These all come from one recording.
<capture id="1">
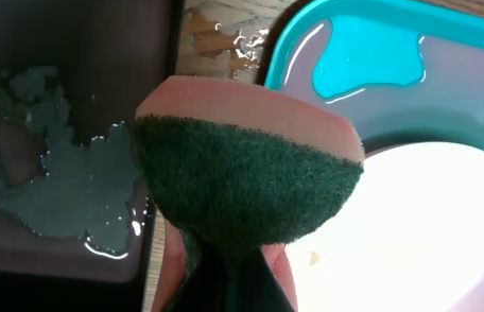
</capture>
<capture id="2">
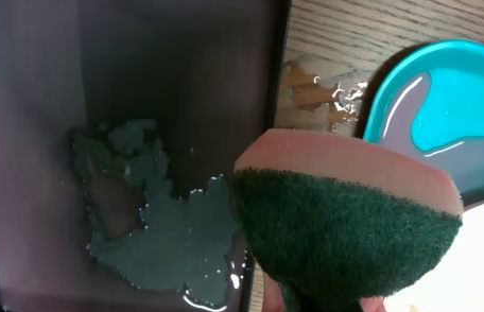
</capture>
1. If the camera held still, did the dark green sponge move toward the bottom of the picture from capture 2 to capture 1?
no
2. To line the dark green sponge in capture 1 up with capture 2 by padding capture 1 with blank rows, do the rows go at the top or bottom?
top
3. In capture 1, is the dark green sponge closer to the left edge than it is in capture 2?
yes
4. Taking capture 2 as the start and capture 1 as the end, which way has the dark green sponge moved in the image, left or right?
left
